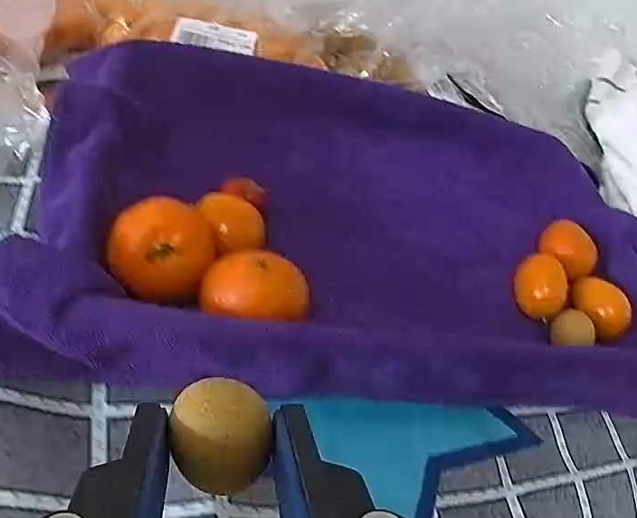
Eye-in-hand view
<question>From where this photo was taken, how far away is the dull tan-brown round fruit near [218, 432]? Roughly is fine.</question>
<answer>11 centimetres</answer>
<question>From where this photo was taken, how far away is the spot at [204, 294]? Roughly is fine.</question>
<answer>20 centimetres</answer>
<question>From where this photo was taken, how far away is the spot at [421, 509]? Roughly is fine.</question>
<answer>20 centimetres</answer>
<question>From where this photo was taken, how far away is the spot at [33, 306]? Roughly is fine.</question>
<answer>16 centimetres</answer>
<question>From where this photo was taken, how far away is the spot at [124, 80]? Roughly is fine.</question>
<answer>27 centimetres</answer>
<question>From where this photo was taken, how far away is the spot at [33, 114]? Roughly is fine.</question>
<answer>23 centimetres</answer>
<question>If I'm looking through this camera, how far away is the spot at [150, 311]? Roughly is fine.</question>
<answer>18 centimetres</answer>
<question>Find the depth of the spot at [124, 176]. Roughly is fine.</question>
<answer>24 centimetres</answer>
